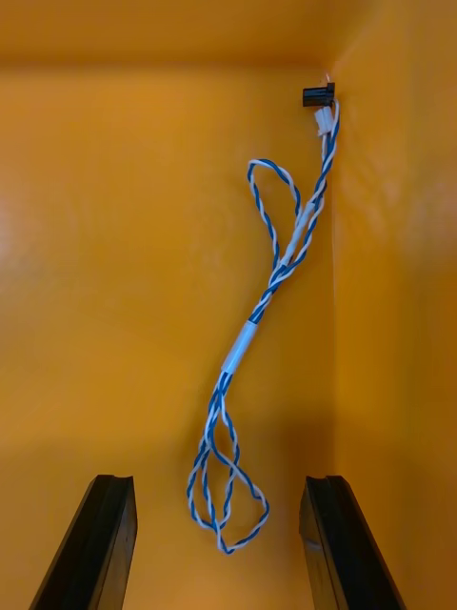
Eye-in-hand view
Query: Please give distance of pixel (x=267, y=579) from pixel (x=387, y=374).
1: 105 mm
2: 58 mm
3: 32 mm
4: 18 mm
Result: 1
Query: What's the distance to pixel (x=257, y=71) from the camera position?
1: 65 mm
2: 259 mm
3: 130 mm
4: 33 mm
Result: 3
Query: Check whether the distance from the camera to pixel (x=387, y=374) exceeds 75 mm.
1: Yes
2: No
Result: 1
